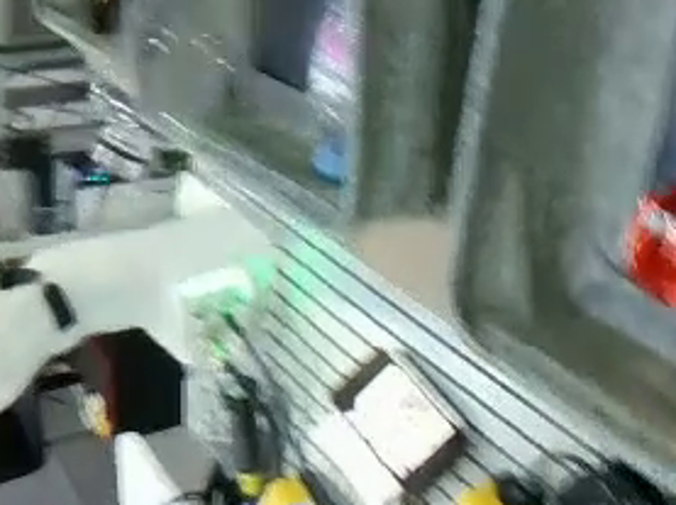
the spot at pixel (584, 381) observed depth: 0.362 m
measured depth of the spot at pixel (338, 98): 0.515 m
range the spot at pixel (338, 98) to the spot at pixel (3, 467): 3.519 m
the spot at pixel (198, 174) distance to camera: 1.103 m
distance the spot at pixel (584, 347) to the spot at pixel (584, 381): 0.051 m
